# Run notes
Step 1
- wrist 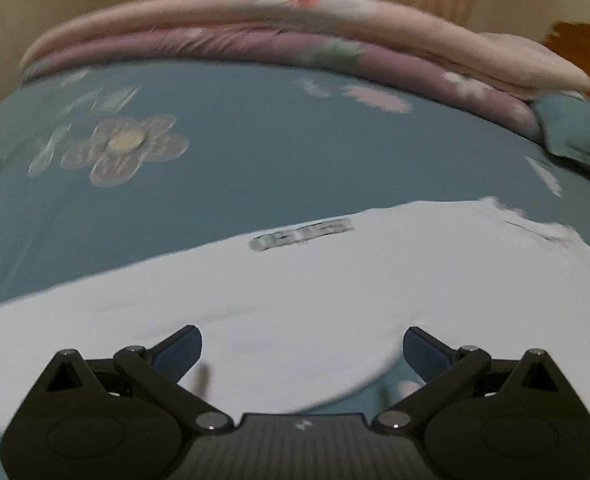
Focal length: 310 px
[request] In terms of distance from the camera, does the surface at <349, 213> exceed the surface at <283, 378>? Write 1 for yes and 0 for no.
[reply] 1
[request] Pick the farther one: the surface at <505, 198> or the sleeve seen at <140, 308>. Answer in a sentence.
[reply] Between the sleeve seen at <140, 308> and the surface at <505, 198>, the one that lies farther from the camera is the surface at <505, 198>.
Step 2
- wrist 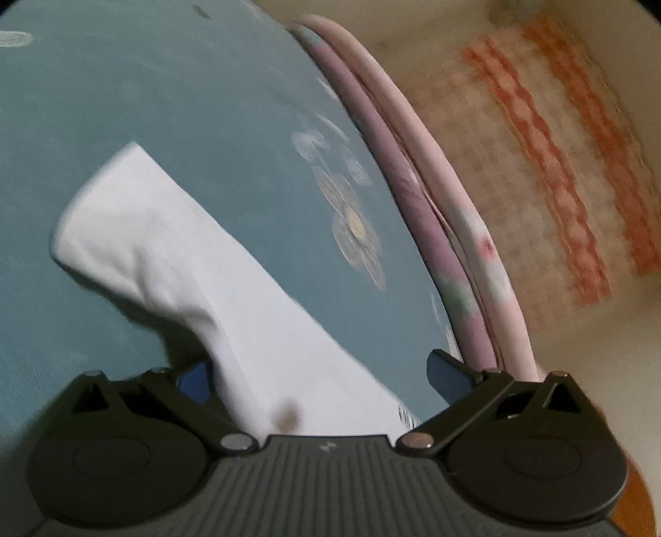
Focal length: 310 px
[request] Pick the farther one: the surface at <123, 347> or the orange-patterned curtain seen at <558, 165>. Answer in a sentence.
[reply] Between the surface at <123, 347> and the orange-patterned curtain seen at <558, 165>, the greater distance from the camera belongs to the orange-patterned curtain seen at <558, 165>.
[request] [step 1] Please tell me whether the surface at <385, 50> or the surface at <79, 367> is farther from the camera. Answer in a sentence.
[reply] As for the surface at <385, 50> and the surface at <79, 367>, the farther away is the surface at <385, 50>.
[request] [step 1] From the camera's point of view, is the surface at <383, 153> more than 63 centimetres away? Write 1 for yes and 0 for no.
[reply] 0
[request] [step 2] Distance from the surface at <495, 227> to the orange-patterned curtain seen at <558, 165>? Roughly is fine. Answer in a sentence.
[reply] Measured point to point, the orange-patterned curtain seen at <558, 165> and the surface at <495, 227> are 75 centimetres apart.
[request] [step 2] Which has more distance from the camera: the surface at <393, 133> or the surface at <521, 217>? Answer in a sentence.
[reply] Between the surface at <521, 217> and the surface at <393, 133>, the one lying at greater depth is the surface at <521, 217>.
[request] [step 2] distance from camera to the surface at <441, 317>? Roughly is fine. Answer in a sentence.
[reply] From where the picture was taken, the surface at <441, 317> is about 72 centimetres away.
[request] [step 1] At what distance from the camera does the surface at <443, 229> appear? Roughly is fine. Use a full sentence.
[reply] The camera's distance to the surface at <443, 229> comes out to 29 centimetres.
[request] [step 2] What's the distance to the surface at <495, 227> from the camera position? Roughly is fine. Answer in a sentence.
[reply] In camera coordinates, the surface at <495, 227> has a depth of 205 centimetres.
